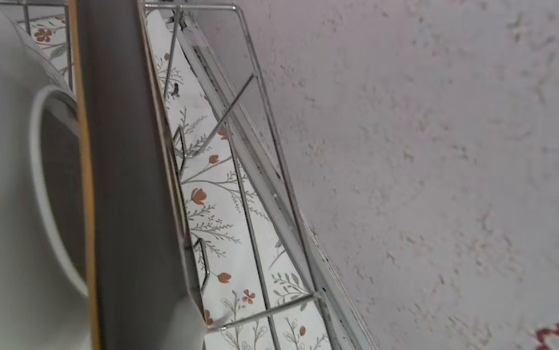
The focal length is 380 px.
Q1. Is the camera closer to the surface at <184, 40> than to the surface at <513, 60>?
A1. Nope

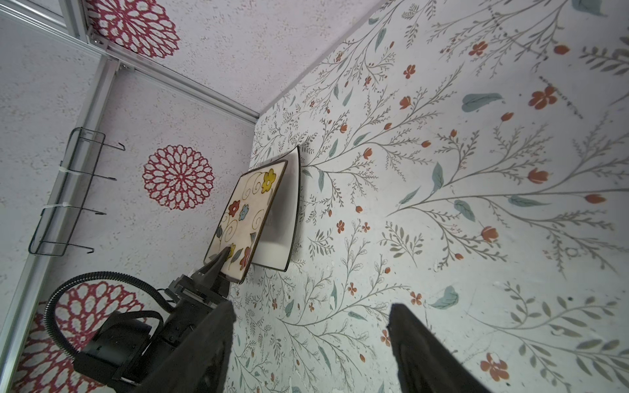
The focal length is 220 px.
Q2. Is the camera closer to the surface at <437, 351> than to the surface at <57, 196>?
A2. Yep

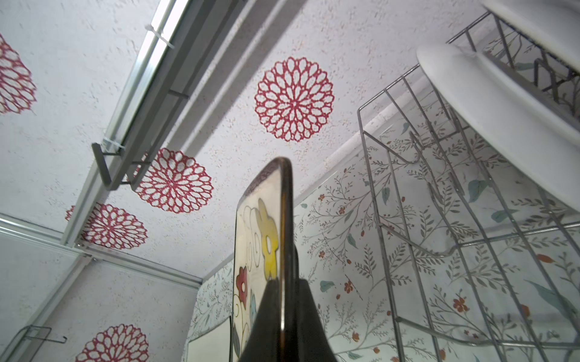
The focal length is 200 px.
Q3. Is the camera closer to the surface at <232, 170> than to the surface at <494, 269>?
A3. Nope

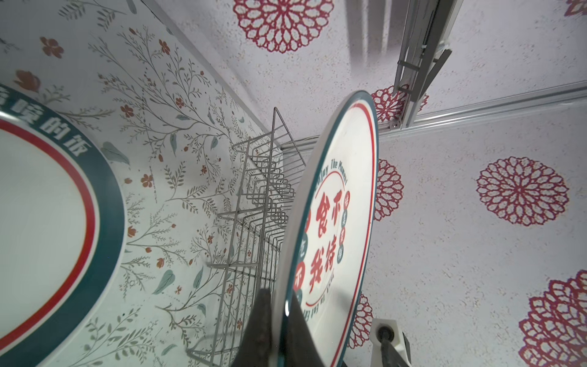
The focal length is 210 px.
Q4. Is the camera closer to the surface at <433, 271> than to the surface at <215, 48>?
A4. Nope

